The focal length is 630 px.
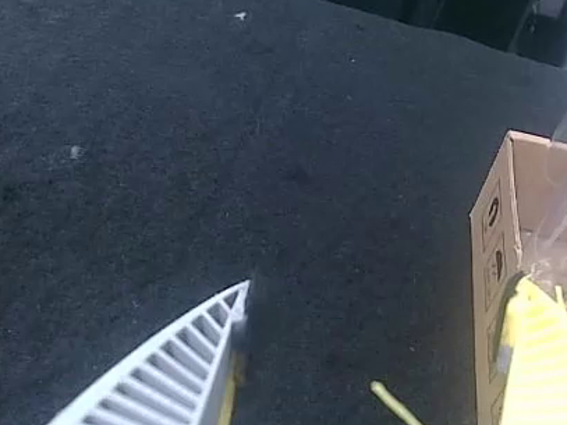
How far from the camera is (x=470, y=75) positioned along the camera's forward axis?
39.8 centimetres

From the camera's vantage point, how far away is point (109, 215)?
280 millimetres

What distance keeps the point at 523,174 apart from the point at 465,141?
8.1cm

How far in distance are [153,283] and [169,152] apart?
7.9 cm

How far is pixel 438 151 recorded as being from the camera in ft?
1.117

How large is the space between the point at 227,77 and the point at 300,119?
0.052 metres

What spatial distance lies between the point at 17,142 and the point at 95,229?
0.067 meters

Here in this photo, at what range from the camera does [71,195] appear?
28.5cm

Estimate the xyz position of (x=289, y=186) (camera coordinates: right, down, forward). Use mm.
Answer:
(3, -13, 307)

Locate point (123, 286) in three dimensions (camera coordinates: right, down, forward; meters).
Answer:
(-0.062, 0.029, 0.255)

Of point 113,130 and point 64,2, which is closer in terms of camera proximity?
point 113,130

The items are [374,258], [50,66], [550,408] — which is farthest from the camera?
[50,66]

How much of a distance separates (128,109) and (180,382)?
252mm

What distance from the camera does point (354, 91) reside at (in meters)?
0.370

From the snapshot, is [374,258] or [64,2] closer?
[374,258]

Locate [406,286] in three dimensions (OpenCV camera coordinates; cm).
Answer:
(5.3, 3.2, 27.2)

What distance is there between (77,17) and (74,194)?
151 mm

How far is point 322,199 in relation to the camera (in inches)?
11.90

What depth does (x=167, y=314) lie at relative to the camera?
24.8 centimetres

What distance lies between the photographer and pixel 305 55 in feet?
1.282

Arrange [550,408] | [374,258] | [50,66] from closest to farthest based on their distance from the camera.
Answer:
[550,408]
[374,258]
[50,66]

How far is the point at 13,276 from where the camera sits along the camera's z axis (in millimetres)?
253

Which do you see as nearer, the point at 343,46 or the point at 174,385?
the point at 174,385
